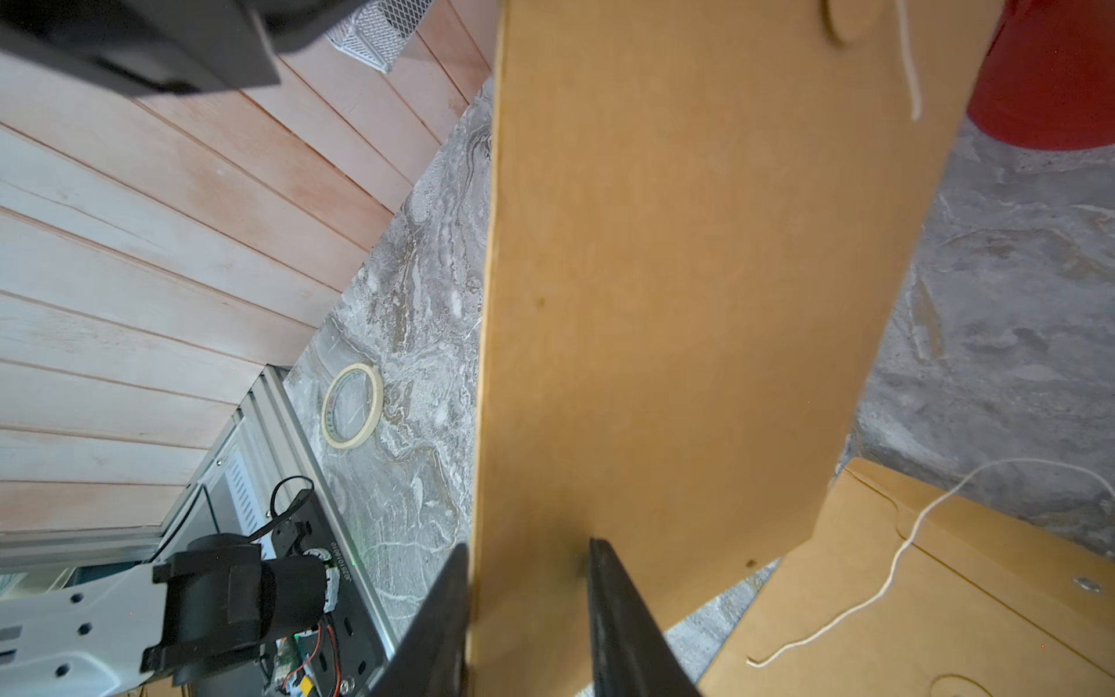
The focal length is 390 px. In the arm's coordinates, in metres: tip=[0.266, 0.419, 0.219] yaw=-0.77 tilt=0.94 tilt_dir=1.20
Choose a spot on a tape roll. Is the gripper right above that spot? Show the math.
Tape roll: at (366, 369)
Spot straight below the gripper: (537, 565)
Error right in the picture ~ -0.324 m
Error up in the picture ~ 0.151 m
Picture right, in the arm's axes = (cos(yaw), sin(yaw)) = (cos(-0.77), sin(-0.77)) = (0.718, -0.696)
Picture up, in the arm's axes = (-sin(yaw), cos(yaw)) = (0.696, 0.718)
Move = error right * picture right + error up * picture up = -0.324 * (0.718, -0.696) + 0.151 * (0.696, 0.718) = (-0.128, 0.334) m
New position = tip + move = (0.266, 0.419) + (-0.128, 0.334) = (0.138, 0.753) m
Length of the move = sqrt((-0.128)**2 + 0.334**2) = 0.358 m
Lined up (within 0.02 m)? 0.358 >= 0.02, so no
